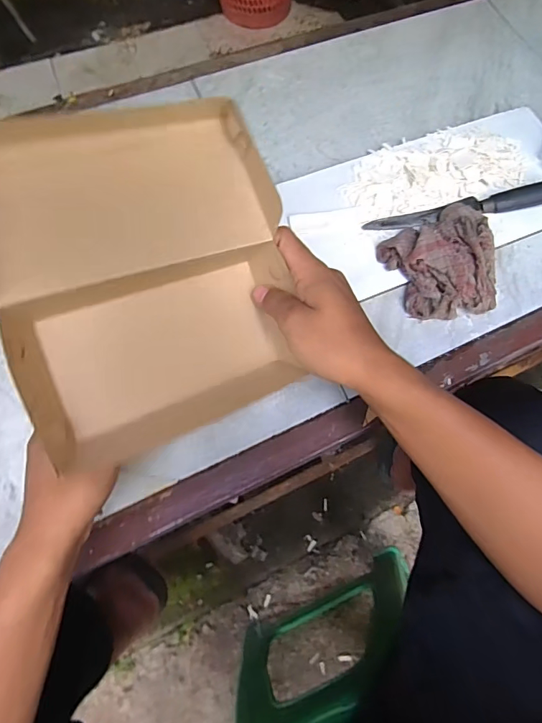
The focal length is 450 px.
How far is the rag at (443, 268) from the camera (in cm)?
51.3
